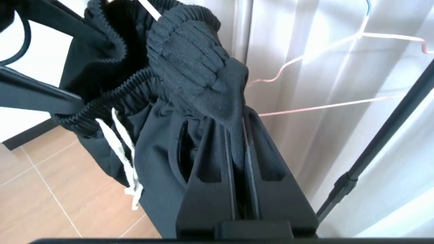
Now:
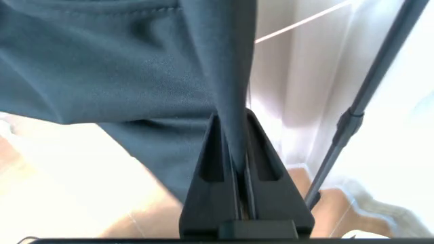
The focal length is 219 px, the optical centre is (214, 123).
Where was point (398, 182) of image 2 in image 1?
[367, 228]
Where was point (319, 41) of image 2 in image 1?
[305, 104]
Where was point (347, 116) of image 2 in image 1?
[345, 179]
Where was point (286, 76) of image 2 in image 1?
[272, 128]
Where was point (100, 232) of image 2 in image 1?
out of view
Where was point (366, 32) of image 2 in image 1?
[344, 104]
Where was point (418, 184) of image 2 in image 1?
[383, 229]
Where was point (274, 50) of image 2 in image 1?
[264, 106]
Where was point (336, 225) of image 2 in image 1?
out of view
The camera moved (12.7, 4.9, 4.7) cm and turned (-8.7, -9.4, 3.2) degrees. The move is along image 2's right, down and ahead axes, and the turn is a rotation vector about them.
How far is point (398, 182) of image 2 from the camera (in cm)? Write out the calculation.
Match in image 1: (367, 228)
Lens distortion: small
Corrected for the turn = (367, 228) rotated by (8.7, 9.4, -3.2) degrees = (421, 191)
Disparity in x = 421 - 398 = 23 px
Pixels from centre = 421 - 214 = 207 px
Depth = (focal length · move right - pixels from centre · move ahead) / disparity = (219 · 12.7 - 207 · 4.7) / 23 = (2781.3 - 972.9) / 23 = 1808.4 / 23 = 78.6 cm
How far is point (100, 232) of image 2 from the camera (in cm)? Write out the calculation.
Match in image 1: out of view, so can't triangulate
Depth by eye ≈ 115.6 cm
